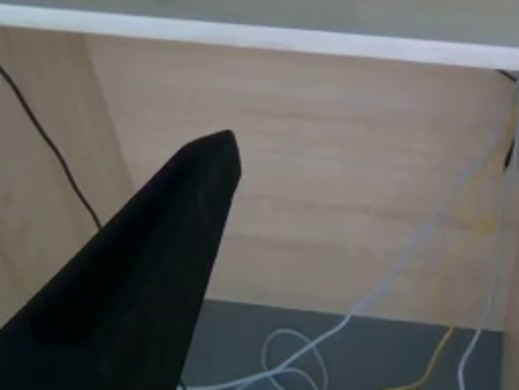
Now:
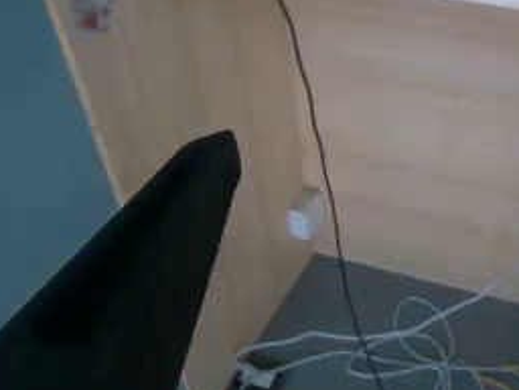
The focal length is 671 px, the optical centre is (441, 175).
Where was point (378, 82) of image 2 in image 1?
[201, 111]
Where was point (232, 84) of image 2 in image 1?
[22, 134]
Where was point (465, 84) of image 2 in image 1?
[294, 105]
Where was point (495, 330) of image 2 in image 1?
[368, 352]
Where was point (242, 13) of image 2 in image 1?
[23, 53]
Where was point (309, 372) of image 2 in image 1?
out of view
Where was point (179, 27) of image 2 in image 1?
out of view
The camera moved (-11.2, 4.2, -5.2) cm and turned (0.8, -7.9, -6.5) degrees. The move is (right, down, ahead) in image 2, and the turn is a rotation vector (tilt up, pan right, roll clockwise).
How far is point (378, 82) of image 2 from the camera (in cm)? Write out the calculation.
Match in image 1: (201, 111)
Lens distortion: small
With the camera's turn undone = (201, 111) rotated by (-0.8, 7.9, 6.5) degrees = (309, 102)
Shift in x = 309 − 378 = -69 px
Pixels from centre = 309 − 441 = -132 px
Depth = (focal length × move right − pixels from centre × move ahead) ÷ shift = (671 × (-11.2) − (-132) × (-5.2)) ÷ (-69) = (-7515.2 − 686.4) ÷ (-69) = -8201.6 ÷ (-69) = 118.9 cm
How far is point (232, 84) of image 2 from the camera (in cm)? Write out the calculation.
Match in image 1: (22, 134)
Lens distortion: small
With the camera's turn undone = (22, 134) rotated by (-0.8, 7.9, 6.5) degrees = (147, 107)
Shift in x = 147 − 232 = -85 px
Pixels from centre = 147 − 441 = -294 px
Depth = (focal length × move right − pixels from centre × move ahead) ÷ shift = (671 × (-11.2) − (-294) × (-5.2)) ÷ (-85) = (-7515.2 − 1528.8) ÷ (-85) = -9044 ÷ (-85) = 106.4 cm
